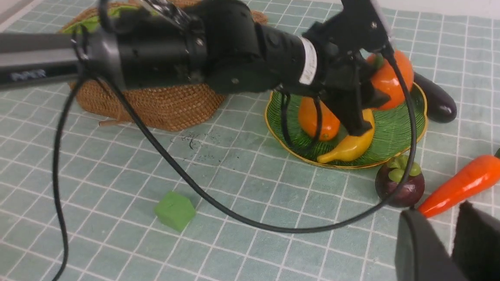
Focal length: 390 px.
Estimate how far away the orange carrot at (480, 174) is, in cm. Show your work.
Physical span: about 4.0 cm
Edges: (472, 160), (489, 187)
Span in the image = sqrt((489 - 472)^2 + (187 - 160)^2) = 32 px
Depth = focal length * physical span / span in the image = 390 * 4.0 / 32 = 48.8 cm
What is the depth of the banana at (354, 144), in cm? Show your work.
Physical span: about 3.6 cm
Edges: (345, 136), (363, 153)
Span in the image = sqrt((363 - 345)^2 + (153 - 136)^2) = 25 px
Depth = focal length * physical span / span in the image = 390 * 3.6 / 25 = 56.2 cm
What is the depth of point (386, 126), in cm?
63.6
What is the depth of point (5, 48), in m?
0.27
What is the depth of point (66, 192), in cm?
59.4
